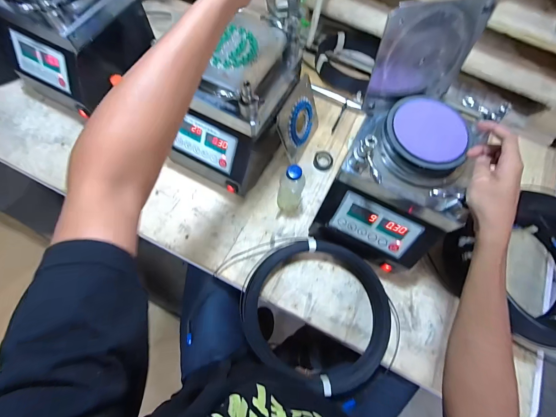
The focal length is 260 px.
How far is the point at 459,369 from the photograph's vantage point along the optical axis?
13.51 inches

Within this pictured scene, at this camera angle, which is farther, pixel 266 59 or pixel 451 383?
pixel 266 59

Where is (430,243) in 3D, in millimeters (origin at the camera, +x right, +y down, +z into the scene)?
(292, 67, 503)

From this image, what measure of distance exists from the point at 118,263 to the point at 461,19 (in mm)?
547

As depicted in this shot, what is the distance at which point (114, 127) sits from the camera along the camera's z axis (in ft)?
0.778

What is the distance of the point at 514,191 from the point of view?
0.338 metres

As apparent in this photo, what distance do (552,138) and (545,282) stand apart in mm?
498

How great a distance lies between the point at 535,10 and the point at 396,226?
733 mm

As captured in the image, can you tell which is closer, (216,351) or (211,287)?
(216,351)

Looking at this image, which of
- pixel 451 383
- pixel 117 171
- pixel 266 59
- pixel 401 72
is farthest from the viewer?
pixel 266 59

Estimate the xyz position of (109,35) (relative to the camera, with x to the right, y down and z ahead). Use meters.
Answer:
(-0.412, -0.421, 0.640)

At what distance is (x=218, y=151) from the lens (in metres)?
0.563

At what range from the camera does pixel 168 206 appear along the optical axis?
662 millimetres

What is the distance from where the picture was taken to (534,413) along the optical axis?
1.784 feet

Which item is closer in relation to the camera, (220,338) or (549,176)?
(220,338)

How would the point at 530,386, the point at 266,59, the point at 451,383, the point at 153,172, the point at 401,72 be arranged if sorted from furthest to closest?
the point at 530,386 > the point at 266,59 > the point at 401,72 > the point at 451,383 > the point at 153,172

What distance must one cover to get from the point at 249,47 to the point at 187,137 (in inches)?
8.65

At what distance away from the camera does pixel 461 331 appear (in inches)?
14.10

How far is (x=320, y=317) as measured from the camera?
0.591 meters

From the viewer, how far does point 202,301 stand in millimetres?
630

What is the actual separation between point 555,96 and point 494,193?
0.725 meters

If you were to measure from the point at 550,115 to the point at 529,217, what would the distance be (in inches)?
15.99

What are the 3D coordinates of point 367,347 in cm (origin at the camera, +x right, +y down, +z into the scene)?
(19.0, 29.5, 55.6)
